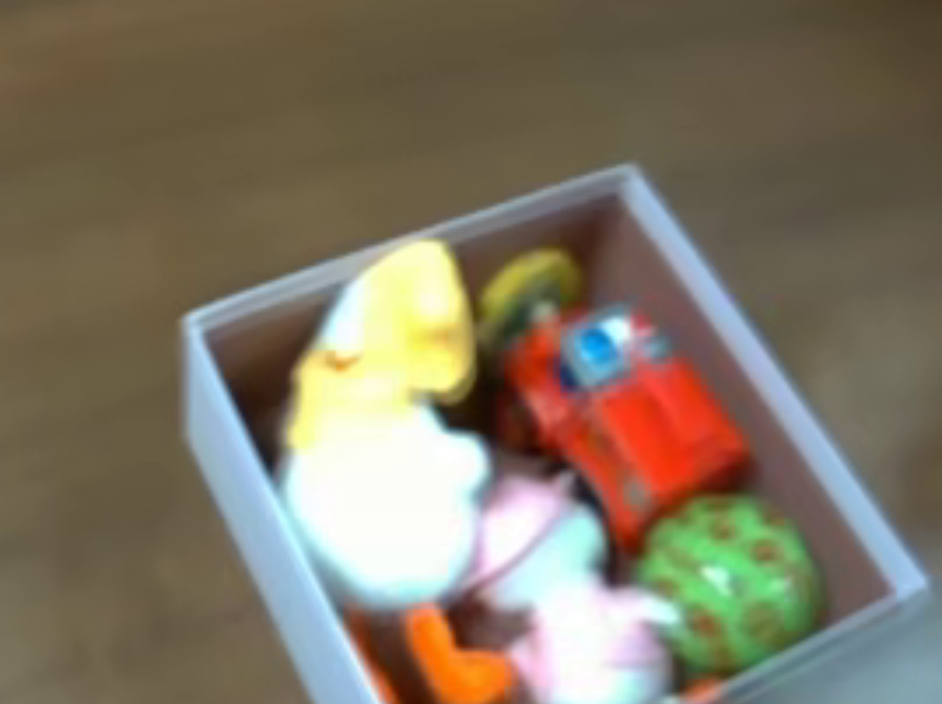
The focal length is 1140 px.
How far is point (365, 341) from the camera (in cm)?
40.1
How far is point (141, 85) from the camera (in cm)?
54.9
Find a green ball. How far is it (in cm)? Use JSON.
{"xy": [730, 569], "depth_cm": 39.5}
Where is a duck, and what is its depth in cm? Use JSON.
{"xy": [379, 478], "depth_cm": 39.1}
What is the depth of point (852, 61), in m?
0.607
